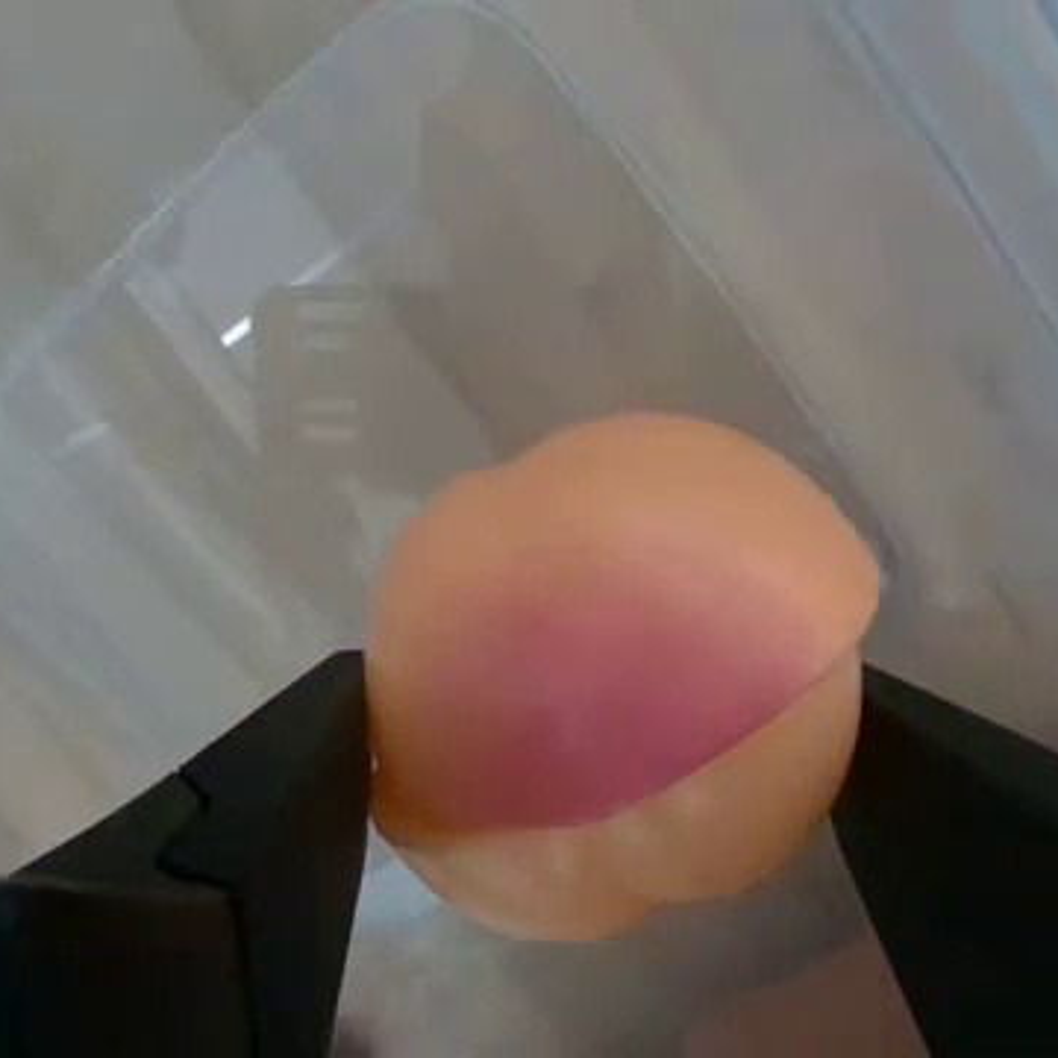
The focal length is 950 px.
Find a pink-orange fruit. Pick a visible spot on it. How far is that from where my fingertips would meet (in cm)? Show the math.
Where the fingertips would meet: pixel (586, 697), depth ~ 10.9 cm
Pink-orange fruit: pixel (624, 603), depth ~ 9.1 cm
Ahead = object depth - fingertip depth = 9.1 - 10.9 = -1.8 cm
Right of the fingertips ~ 0.2 cm
Down from the fingertips ~ -1.2 cm
Distance = sqrt(ahead**2 + right**2 + down**2) = sqrt((-1.8)**2 + 0.2**2 + (-1.2)**2) = 2.2 cm
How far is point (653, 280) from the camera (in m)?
0.139
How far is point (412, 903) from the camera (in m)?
0.181
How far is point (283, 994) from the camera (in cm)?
7.2
